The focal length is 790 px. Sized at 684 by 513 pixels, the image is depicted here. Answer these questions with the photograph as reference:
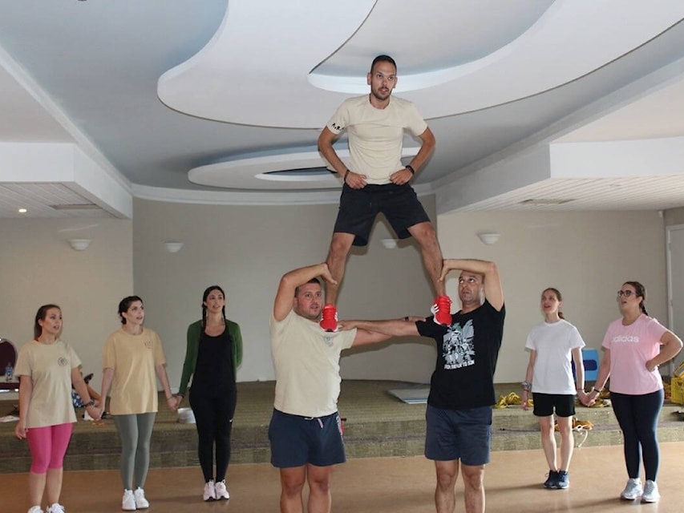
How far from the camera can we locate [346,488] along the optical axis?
21.0ft

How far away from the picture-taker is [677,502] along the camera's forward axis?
5719mm

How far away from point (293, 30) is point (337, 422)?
2035mm

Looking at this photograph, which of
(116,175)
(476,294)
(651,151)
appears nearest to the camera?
(476,294)

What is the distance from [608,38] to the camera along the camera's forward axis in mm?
4240

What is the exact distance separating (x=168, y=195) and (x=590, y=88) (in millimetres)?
6836

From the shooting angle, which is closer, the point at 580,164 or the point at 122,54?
the point at 122,54

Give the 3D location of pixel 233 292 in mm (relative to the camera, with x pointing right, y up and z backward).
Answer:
(-1601, -540, -11648)

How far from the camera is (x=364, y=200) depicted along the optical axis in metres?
3.99

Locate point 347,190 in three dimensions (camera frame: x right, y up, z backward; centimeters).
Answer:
(3, 34, -403)

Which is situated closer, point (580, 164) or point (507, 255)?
point (580, 164)

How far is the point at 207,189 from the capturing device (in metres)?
11.2

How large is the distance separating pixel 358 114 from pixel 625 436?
318cm

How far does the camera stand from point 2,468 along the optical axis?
7245 millimetres

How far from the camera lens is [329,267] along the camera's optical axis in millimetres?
4024

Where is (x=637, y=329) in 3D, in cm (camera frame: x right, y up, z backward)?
(204, -50, -541)

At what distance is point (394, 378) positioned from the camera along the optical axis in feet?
37.9

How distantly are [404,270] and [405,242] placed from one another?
1.49 feet

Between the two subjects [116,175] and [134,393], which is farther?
[116,175]

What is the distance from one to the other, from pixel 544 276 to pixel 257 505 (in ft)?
20.1

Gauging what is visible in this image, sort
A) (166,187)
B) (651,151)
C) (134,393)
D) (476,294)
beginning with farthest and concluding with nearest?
(166,187)
(651,151)
(134,393)
(476,294)

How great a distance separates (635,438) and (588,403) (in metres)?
0.39

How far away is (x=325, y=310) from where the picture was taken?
3.85 m
